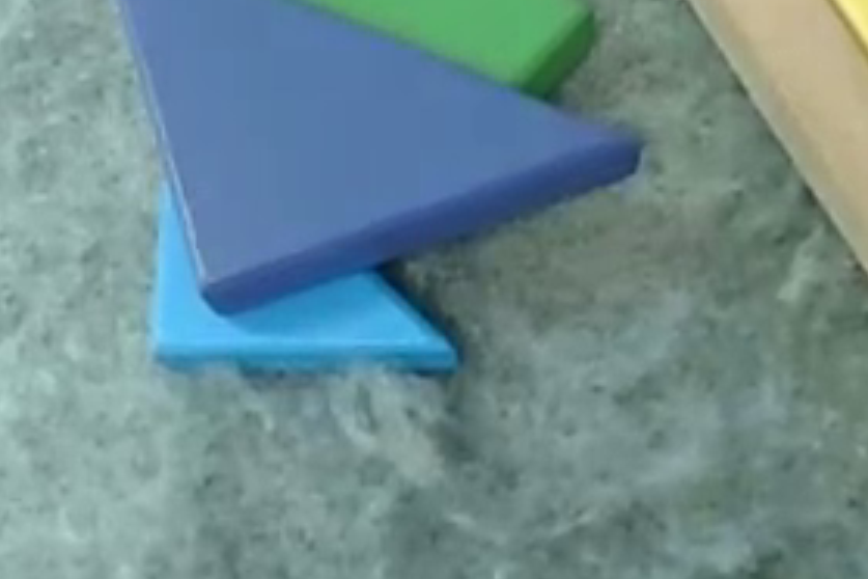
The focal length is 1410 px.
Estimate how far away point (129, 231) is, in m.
0.17
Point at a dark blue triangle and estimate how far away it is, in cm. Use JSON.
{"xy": [331, 138], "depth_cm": 14.2}
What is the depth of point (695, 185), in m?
0.15
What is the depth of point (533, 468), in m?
0.15
